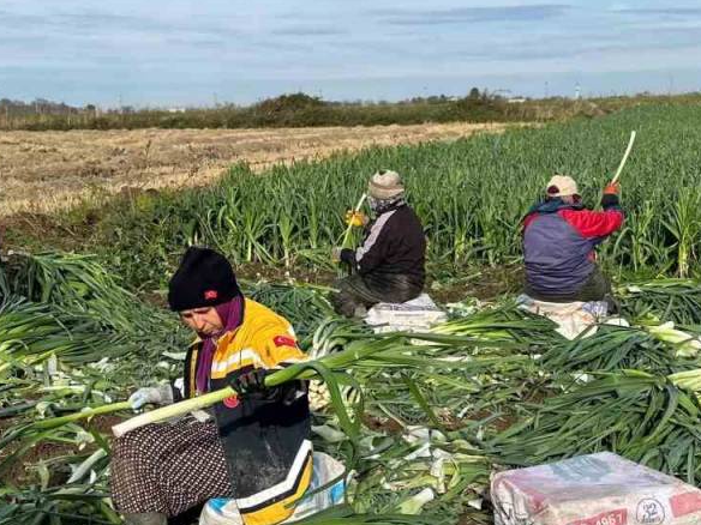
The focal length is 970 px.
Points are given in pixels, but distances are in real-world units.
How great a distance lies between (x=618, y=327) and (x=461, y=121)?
39821 millimetres

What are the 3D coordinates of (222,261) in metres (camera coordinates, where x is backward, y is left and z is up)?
(-2.85, 0.38, 0.00)

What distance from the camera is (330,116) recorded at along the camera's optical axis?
43.5 metres

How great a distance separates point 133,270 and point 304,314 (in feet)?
7.17

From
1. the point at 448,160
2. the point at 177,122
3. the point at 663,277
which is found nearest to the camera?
the point at 663,277

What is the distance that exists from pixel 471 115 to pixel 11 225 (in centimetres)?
3734

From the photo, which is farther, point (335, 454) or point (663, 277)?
point (663, 277)

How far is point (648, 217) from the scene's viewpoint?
7.94 m

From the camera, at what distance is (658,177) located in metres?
9.33

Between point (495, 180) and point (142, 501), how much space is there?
7.12 metres

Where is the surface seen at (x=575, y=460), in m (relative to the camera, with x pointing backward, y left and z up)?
(-3.32, -0.77, -0.68)

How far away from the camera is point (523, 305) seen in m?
5.80

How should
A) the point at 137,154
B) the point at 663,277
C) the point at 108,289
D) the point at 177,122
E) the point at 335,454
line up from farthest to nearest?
the point at 177,122, the point at 137,154, the point at 663,277, the point at 108,289, the point at 335,454

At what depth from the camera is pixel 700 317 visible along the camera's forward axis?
20.2 ft

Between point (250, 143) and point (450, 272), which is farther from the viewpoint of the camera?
point (250, 143)

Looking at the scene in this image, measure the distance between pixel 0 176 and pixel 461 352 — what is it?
16242mm

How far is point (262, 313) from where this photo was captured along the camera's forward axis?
9.76 feet

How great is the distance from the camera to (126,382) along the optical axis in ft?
15.8

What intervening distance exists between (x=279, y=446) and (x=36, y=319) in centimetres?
283

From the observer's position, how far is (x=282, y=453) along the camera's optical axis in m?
2.98

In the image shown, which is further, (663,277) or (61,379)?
(663,277)

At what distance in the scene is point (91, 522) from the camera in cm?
331

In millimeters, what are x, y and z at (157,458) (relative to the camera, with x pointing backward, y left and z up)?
(-2990, 601, -612)
